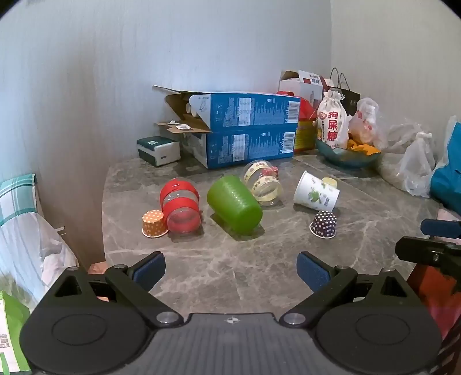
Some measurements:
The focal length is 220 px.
- If a card slides sideways across the lens and the white printed paper cup at pixel <313, 193> is still visible after the green cup at pixel <231, 199> is hidden, which side did the card come from, left or right?
= left
- If a robot asked for the item further right, in the camera's view, chose wrongly, which did it take, the green cup at pixel <231, 199> or the white printed paper cup at pixel <313, 193>?
= the green cup
